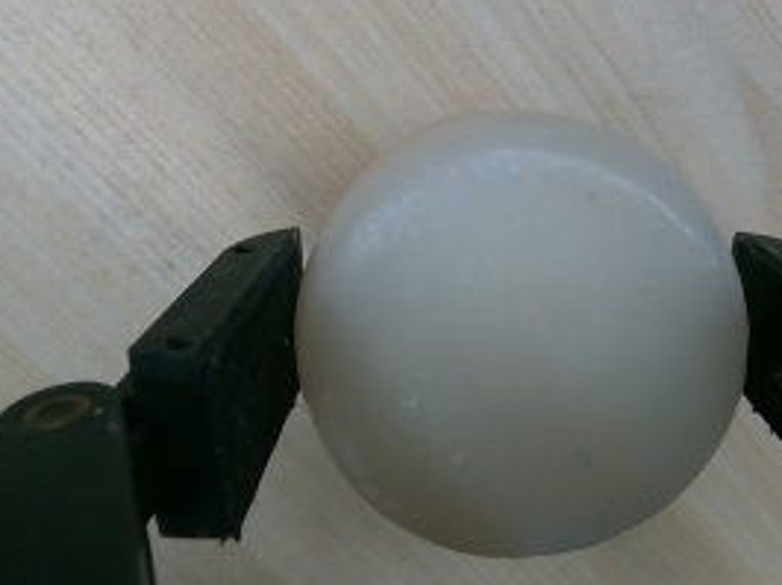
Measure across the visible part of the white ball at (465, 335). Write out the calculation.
Real size ≈ 5.7 cm
Edges: (298, 335), (745, 335)
Apparent size = 745 - 298 = 447 px
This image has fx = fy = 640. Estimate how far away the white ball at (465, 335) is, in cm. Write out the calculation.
Distance = focal length × real size / apparent size = 640 × 5.7 / 447 = 8.2 cm
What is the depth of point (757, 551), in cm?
16.1
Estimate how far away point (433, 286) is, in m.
0.07
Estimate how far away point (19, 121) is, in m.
0.12
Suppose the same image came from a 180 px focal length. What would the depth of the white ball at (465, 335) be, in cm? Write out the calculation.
Distance = focal length × real size / apparent size = 180 × 5.7 / 447 = 2.3 cm
